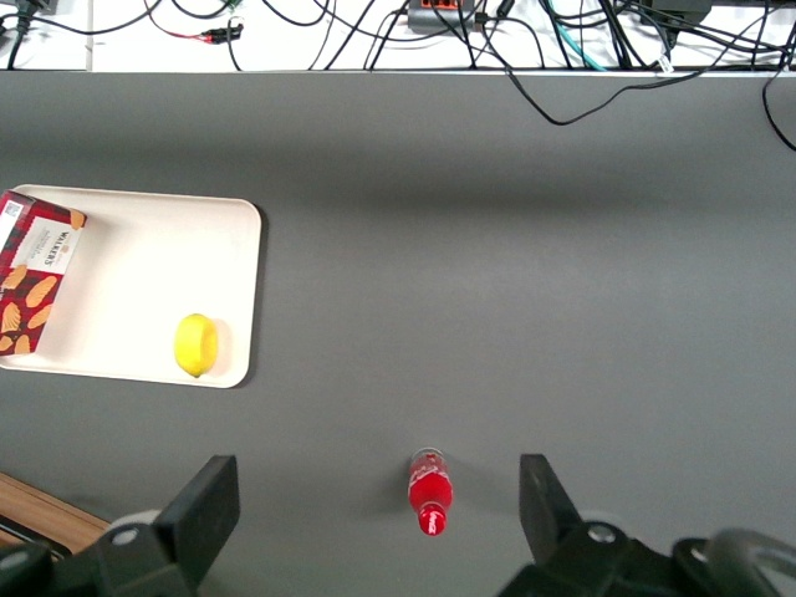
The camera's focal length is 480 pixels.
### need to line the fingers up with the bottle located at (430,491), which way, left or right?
right

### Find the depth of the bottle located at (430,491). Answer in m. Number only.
0.513

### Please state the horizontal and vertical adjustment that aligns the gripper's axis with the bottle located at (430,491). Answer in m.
0.037 to the right and 0.198 down

